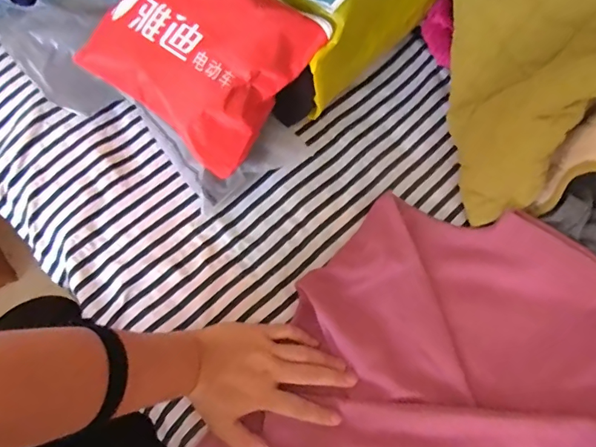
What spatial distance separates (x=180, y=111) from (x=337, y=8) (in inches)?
7.66

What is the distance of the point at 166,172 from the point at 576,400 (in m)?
0.521

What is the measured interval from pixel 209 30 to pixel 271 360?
0.349 m

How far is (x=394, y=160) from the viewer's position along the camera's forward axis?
573 millimetres

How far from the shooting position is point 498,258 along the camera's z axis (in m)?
0.504

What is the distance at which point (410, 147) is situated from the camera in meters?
0.578

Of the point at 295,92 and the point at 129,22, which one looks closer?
the point at 129,22

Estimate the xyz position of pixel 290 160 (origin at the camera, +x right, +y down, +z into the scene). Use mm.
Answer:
(-10, -80, 572)

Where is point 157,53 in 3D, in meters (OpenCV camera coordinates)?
(-0.146, -0.176, 0.471)

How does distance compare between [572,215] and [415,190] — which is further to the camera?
[415,190]

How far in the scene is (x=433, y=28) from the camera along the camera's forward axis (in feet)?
1.869

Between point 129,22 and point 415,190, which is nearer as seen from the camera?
point 129,22

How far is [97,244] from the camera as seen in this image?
53.3cm

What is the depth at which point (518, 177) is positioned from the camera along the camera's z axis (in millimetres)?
482

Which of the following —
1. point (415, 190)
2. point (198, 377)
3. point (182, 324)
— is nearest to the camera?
point (198, 377)

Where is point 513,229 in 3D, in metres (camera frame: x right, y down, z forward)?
(0.242, 0.007, 0.496)

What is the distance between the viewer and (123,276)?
0.519m

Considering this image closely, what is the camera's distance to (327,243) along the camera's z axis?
533 mm

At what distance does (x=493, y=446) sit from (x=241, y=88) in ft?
1.476

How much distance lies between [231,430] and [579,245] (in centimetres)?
41.8

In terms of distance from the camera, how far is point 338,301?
0.482m

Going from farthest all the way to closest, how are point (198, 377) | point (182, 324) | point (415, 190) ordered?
point (415, 190), point (182, 324), point (198, 377)

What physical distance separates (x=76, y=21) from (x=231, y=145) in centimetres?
26.2
